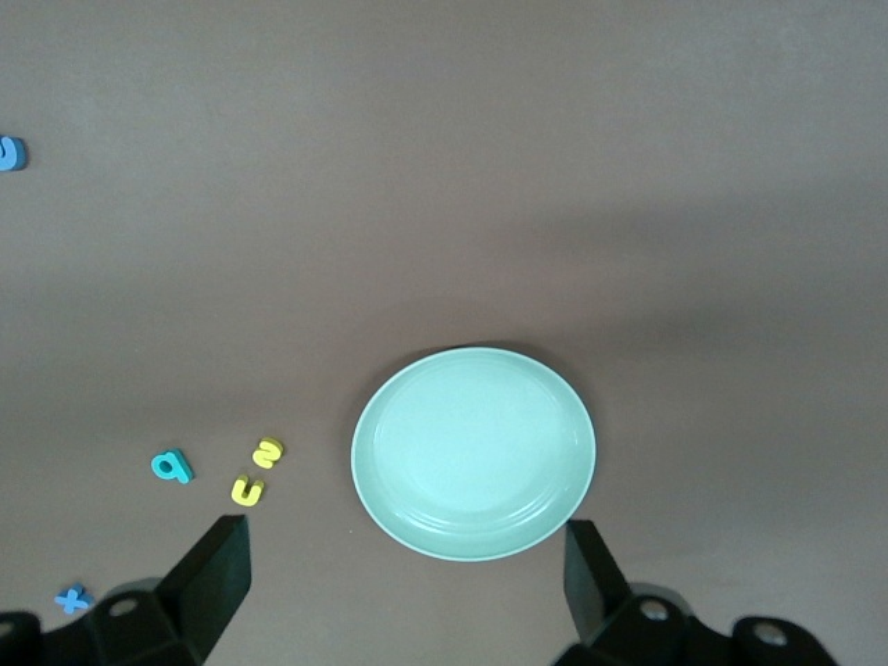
### How far do I shift left or right to line up with the green plate at (475, 453)?
(A) 4 centimetres right
(B) 4 centimetres left
(A)

